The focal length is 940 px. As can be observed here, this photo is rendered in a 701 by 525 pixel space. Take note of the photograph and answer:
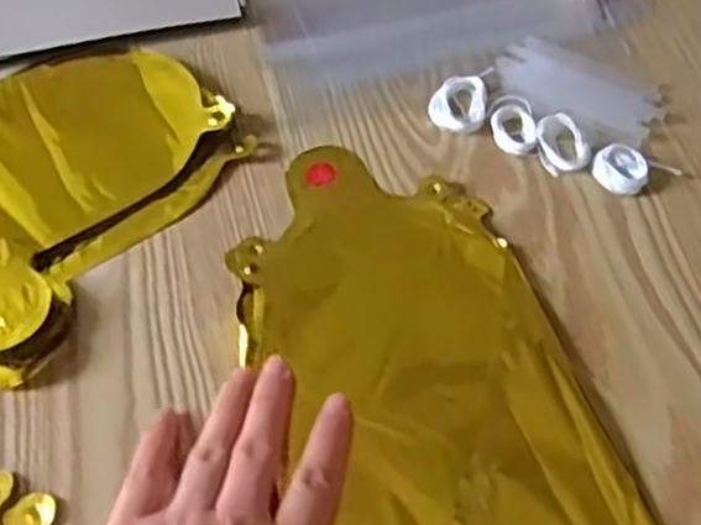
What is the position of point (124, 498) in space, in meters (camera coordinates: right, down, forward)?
(-0.084, 0.087, 0.372)

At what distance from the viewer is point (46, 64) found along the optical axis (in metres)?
0.524

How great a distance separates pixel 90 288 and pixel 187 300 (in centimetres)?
4.5

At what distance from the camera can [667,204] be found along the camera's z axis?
0.460m

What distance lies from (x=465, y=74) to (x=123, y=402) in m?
0.245

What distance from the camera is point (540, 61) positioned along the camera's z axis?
0.511m

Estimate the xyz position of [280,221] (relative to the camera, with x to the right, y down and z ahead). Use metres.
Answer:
(-0.034, -0.020, 0.462)

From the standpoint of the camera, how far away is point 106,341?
43.2cm

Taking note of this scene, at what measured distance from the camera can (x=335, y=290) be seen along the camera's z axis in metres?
0.441

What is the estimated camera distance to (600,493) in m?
0.381

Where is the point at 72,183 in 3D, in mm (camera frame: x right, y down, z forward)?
(-136, -40, 474)

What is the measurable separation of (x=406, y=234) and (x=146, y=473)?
157 mm

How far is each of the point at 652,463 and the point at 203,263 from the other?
220 millimetres

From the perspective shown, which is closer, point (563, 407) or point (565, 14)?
point (563, 407)

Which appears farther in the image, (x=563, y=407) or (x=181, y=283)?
(x=181, y=283)

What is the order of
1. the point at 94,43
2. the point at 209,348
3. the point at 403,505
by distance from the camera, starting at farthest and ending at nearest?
the point at 94,43 → the point at 209,348 → the point at 403,505

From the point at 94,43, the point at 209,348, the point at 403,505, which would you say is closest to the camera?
the point at 403,505

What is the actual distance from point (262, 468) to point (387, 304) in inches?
3.82

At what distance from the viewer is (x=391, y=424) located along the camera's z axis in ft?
1.321

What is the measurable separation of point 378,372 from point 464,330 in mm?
42

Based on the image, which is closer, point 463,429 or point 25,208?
point 463,429

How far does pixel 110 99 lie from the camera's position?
50.1 cm

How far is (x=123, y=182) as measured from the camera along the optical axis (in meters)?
0.476
